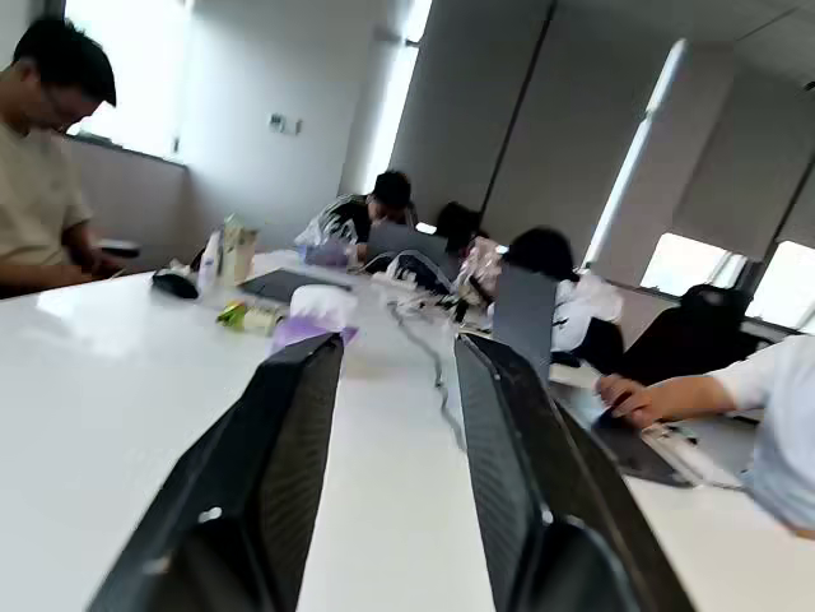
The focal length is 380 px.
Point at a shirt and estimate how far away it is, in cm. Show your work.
Position in the image: (41, 198)
Edge pixels: (45, 133), (45, 264)
Apparent size = 264 − 133 = 131 px
True size ≈ 32.8 cm
Distance = focal length × true size / apparent size = 380 × 32.8 / 131 = 95.1 cm
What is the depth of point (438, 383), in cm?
60.9
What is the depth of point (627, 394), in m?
0.739
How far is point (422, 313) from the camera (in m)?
1.021
